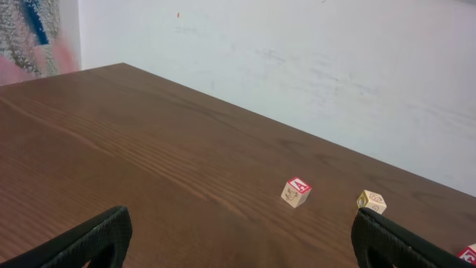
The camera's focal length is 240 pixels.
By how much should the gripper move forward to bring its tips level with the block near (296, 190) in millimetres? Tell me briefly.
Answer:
Estimated 218 millimetres.
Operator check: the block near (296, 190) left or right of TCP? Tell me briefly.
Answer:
Right!
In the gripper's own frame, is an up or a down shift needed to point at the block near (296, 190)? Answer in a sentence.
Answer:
Move down.
